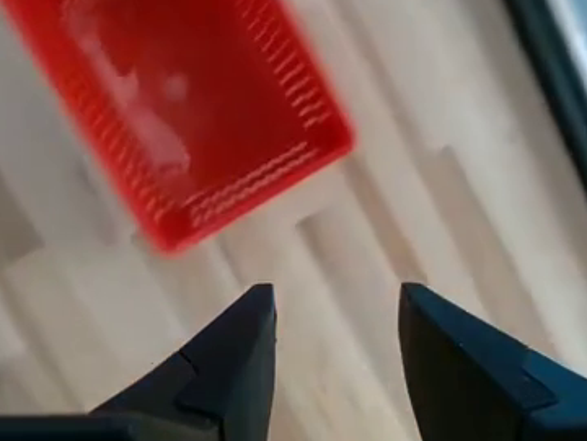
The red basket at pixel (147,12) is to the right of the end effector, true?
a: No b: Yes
a
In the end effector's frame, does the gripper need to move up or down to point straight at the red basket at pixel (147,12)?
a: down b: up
b
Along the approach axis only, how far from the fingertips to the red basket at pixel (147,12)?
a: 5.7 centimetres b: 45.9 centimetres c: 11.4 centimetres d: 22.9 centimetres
d
